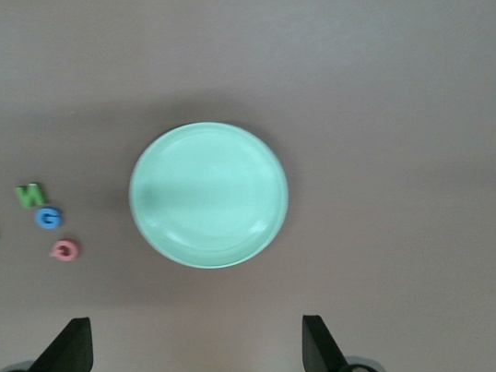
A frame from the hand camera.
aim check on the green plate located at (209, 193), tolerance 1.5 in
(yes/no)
Yes
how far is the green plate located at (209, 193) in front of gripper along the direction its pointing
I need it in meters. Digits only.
0.317
